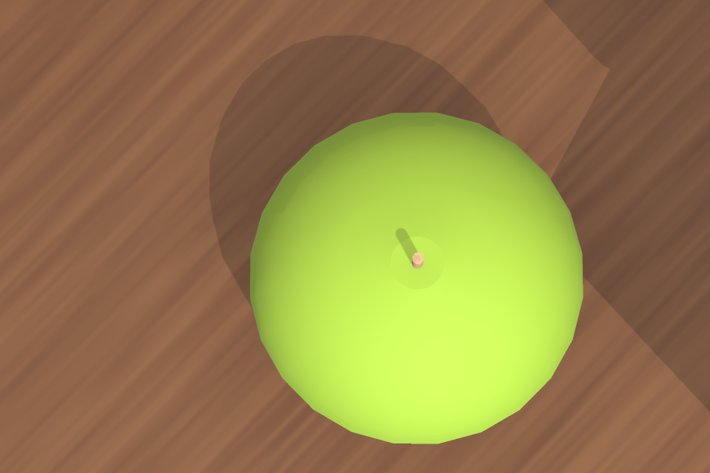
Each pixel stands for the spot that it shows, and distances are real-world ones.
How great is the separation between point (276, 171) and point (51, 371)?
0.273ft

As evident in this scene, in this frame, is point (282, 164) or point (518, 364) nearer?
point (518, 364)

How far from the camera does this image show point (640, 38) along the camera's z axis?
382 mm

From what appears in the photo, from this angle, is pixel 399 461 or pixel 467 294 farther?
pixel 399 461

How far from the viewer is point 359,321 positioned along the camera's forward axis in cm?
30.3

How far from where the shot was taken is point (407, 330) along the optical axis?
0.301 metres

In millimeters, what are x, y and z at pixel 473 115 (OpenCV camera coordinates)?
(33, -34, 381)

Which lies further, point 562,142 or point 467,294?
point 562,142

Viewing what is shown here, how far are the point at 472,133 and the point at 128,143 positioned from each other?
4.37 inches

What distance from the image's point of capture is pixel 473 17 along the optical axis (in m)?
0.385

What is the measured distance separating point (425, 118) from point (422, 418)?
0.071 metres

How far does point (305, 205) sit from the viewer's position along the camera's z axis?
0.314m

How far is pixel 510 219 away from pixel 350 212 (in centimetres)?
3.6

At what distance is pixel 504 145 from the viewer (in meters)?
0.324

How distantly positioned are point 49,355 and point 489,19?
15.5cm

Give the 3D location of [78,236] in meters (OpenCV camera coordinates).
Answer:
(-0.077, 0.000, 0.381)

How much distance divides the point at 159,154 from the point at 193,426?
7.6 cm

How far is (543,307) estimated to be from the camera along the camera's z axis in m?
0.310

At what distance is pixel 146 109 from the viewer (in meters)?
0.385

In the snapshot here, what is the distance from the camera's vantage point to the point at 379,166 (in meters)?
0.310

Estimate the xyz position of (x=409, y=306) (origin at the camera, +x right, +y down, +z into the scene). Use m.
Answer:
(0.012, 0.015, 0.301)
